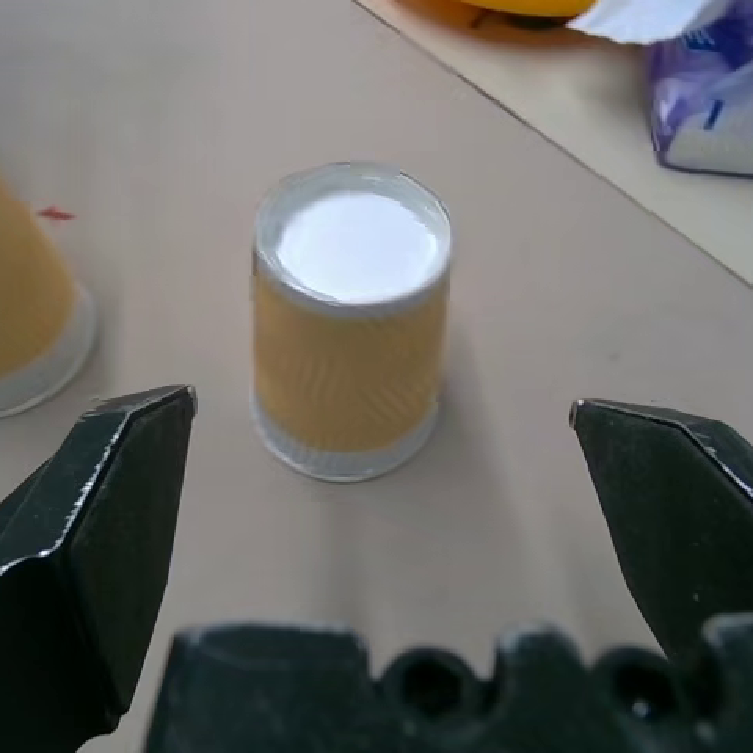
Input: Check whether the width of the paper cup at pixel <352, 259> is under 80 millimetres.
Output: Yes
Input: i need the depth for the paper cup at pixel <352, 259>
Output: 165 millimetres
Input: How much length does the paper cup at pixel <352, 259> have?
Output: 103 millimetres
